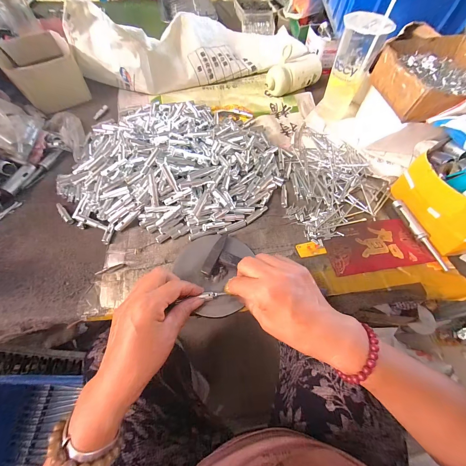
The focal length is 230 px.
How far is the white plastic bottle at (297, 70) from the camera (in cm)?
57.8
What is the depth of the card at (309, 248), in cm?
37.1
